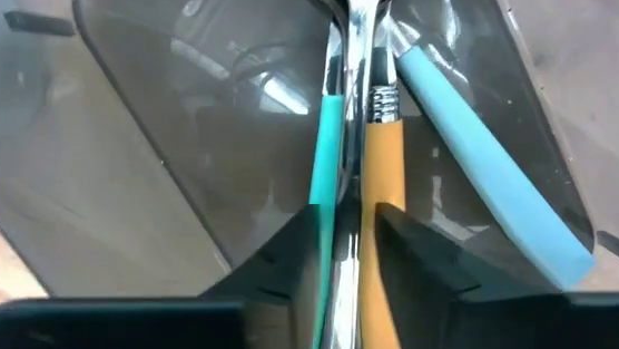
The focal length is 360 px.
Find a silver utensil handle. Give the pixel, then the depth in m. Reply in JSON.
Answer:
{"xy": [353, 96], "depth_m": 0.099}

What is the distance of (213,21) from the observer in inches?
4.69

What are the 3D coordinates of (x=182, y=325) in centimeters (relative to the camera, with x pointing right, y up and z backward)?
(-1.3, -1.5, -3.7)

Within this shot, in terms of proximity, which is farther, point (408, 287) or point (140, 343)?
point (408, 287)

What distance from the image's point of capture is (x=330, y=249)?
0.103 m

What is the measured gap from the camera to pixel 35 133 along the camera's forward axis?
0.446 ft

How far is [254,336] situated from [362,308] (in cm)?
7.4

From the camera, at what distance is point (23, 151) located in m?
0.138

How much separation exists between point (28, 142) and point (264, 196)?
0.091 m

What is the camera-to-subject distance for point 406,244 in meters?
0.083

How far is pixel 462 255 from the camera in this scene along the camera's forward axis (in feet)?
0.242

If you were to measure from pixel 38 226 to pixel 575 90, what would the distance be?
202mm

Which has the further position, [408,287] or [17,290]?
[17,290]

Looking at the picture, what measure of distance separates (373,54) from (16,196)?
0.145 meters

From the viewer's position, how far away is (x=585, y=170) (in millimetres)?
120

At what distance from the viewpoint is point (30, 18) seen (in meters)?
0.125

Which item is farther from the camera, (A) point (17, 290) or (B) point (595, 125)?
(A) point (17, 290)

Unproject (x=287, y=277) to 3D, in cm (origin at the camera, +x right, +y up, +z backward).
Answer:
(-0.4, -1.8, -6.6)

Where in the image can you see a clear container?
(177, 131)
